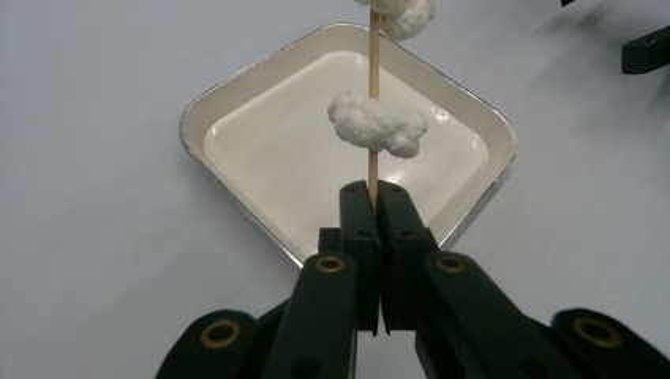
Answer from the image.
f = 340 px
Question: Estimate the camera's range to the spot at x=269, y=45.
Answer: 24.6 centimetres, roughly.

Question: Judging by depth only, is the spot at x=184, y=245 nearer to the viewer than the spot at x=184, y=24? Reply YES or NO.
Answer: YES.

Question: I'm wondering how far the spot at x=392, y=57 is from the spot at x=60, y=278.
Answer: Around 22.4 centimetres, point to point.

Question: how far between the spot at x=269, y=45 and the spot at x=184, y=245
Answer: Estimated: 15.6 centimetres.

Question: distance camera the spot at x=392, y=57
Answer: I'd estimate 23.3 centimetres.

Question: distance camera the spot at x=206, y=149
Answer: The camera is 19.4 centimetres from the spot at x=206, y=149.

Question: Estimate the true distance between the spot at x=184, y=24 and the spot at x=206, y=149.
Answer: They're about 11.9 centimetres apart.

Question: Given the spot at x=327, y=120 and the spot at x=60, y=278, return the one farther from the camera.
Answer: The farther one is the spot at x=327, y=120.

